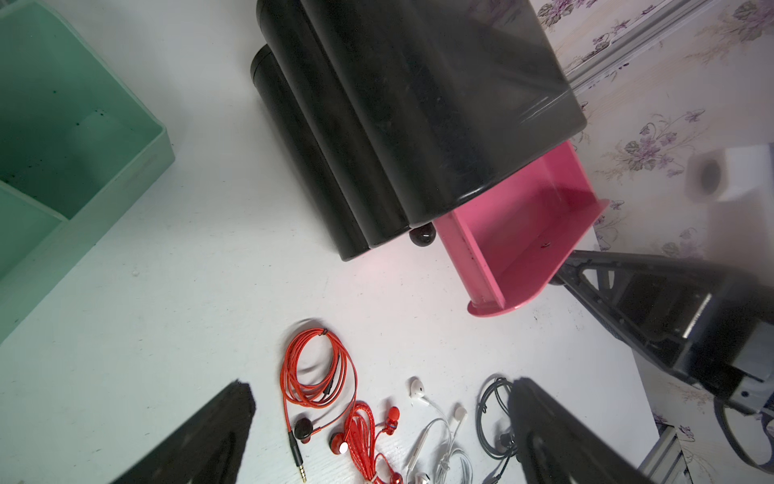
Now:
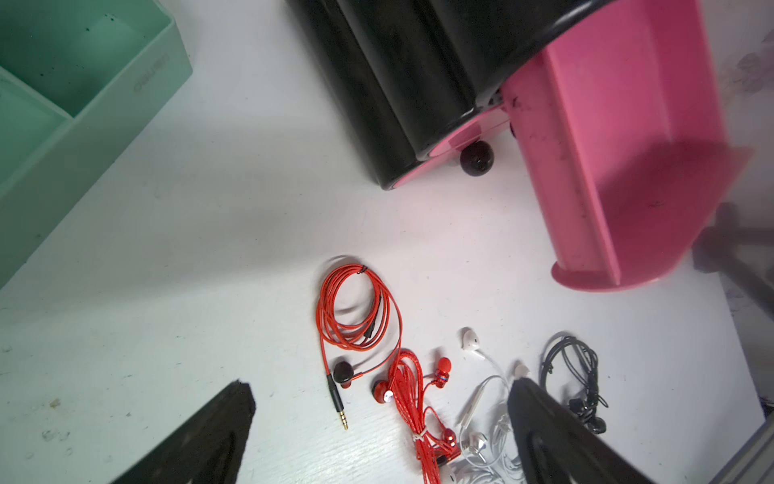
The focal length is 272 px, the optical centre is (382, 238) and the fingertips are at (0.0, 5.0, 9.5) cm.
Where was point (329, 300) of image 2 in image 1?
[292, 362]
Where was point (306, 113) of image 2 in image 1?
[277, 193]
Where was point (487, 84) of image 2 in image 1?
[417, 222]
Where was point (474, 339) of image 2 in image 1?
[420, 387]
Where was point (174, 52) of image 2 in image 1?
[161, 150]
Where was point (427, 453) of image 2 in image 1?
out of view
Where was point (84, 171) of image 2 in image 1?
[69, 258]
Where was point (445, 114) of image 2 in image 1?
[390, 225]
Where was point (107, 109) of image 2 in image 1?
[99, 207]
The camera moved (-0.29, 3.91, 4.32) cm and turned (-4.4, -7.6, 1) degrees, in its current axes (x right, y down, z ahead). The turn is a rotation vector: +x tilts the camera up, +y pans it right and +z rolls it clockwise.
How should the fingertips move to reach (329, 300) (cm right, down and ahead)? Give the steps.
In image 1: (292, 362)
Lens distortion: small, but non-square pixels can throw off triangulation
Estimated depth: about 20.9 cm
Right of the camera: about -4.1 cm
Down from the camera: about 4.4 cm
From the fingertips = (right, down, depth) - fingertips = (-4.1, 4.4, 20.9) - (0.0, 5.0, 9.5) = (-4.1, -0.6, 11.4) cm
Would closing now pinch that exact spot? no
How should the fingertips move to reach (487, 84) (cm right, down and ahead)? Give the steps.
In image 1: (417, 222)
Lens distortion: small
With the camera's turn undone = (417, 222) rotated by (4.4, 7.6, -1) degrees = (454, 199)
Disparity in y = 199 - 84 = 115 px
Pixels from centre = 199 - 238 = -39 px
Depth = (focal length * move down - pixels from centre * move ahead) / disparity = (272 * 3.91 - (-39) * 4.32) / 115 = (1063.52 - (-168.48)) / 115 = 1232 / 115 = 10.7 cm
Right of the camera: about 4.2 cm
Down from the camera: about -5.7 cm
From the fingertips = (right, down, depth) - fingertips = (4.2, -5.7, 10.7) - (0.0, 5.0, 9.5) = (4.2, -10.7, 1.2) cm
Would closing now pinch that exact spot? no
